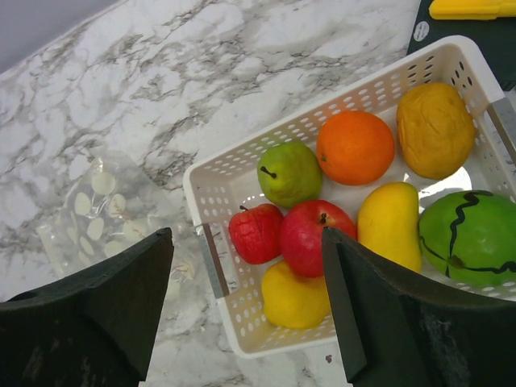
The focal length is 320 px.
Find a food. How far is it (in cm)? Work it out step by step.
Location: (436, 128)
Edge pixels: (422, 85), (449, 175)
Apparent span = sqrt((449 - 422)^2 + (175 - 85)^2) = 94 px
True span ≈ 8.6 cm
Distance from the camera = focal length * true span / apparent span = 320 * 8.6 / 94 = 29.3 cm
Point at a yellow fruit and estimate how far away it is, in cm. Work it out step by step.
Location: (296, 301)
Edge pixels: (295, 275), (295, 328)
Apparent span = 328 - 275 = 53 px
True span ≈ 5.3 cm
Distance from the camera = focal length * true span / apparent span = 320 * 5.3 / 53 = 32.0 cm
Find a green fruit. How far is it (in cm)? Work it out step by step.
Location: (468, 227)
Edge pixels: (467, 191), (467, 282)
Apparent span = 282 - 191 = 91 px
True span ≈ 7.3 cm
Distance from the camera = focal length * true span / apparent span = 320 * 7.3 / 91 = 25.7 cm
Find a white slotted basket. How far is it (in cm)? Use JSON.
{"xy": [221, 183], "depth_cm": 40.4}
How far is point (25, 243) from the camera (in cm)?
59.7
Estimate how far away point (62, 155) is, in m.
0.565
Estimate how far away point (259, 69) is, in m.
0.414
